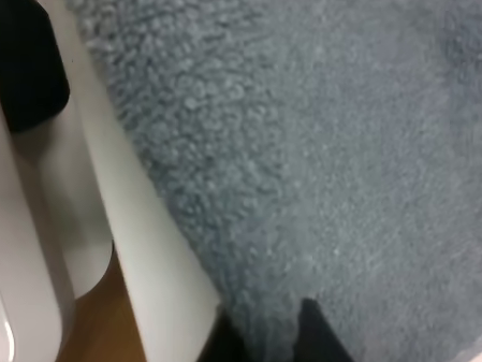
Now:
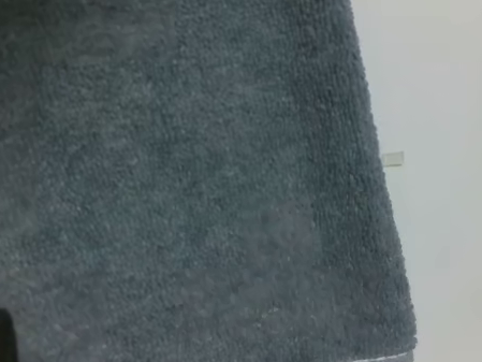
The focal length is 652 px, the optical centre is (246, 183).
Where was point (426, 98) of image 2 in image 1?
out of view
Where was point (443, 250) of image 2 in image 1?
out of view
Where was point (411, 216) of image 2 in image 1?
out of view
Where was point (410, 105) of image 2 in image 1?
out of view
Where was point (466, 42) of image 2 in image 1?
out of view
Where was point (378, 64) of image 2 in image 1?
out of view
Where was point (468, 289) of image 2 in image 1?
out of view
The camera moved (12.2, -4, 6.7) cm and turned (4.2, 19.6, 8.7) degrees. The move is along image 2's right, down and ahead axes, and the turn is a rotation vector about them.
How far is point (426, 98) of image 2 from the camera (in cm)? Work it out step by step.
Match in image 1: out of view, so can't triangulate
Depth ≈ 24.5 cm
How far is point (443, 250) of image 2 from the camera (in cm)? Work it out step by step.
Match in image 1: out of view, so can't triangulate
Depth ≈ 25.9 cm
